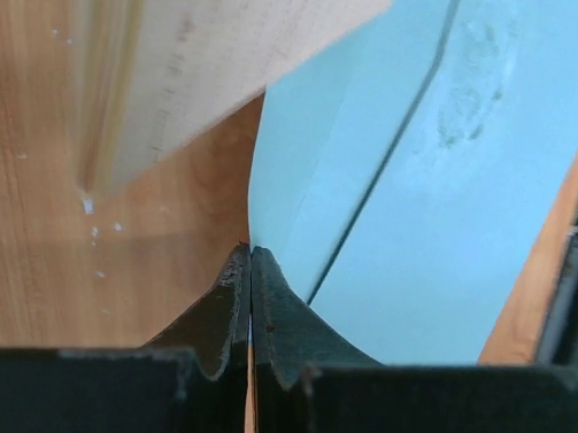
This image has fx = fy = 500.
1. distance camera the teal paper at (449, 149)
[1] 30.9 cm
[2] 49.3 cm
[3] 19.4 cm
3
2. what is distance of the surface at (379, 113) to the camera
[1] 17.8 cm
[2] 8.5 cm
1
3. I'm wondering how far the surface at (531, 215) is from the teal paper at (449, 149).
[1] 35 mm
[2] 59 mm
2
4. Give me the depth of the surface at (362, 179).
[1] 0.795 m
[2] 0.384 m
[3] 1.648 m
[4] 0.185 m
4
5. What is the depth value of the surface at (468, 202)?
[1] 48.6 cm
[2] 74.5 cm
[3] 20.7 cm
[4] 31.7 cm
3
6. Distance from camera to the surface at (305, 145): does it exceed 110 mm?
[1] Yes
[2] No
1
